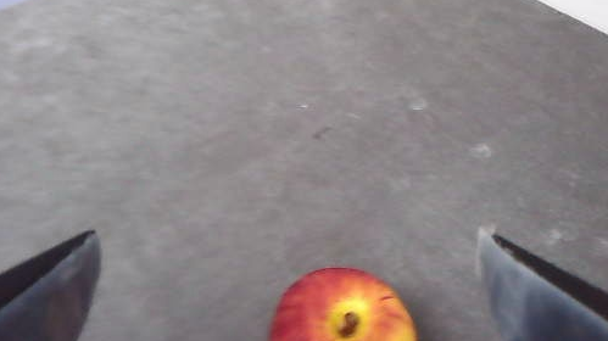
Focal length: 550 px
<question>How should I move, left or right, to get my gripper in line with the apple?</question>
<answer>right</answer>
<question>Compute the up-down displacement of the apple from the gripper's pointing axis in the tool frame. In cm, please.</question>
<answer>down: 10.1</answer>
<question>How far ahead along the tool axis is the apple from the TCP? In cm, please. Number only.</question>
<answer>8.8</answer>
